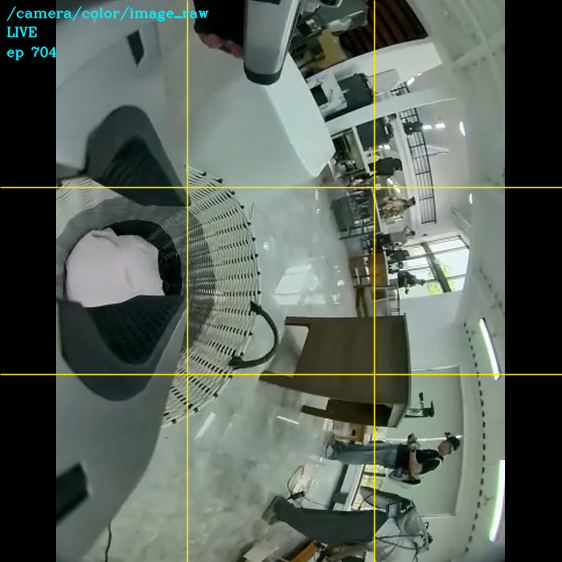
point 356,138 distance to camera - 6 ft
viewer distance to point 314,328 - 4 ft
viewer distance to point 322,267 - 7 ft
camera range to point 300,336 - 5 ft
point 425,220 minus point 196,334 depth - 15 ft
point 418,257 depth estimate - 16 ft
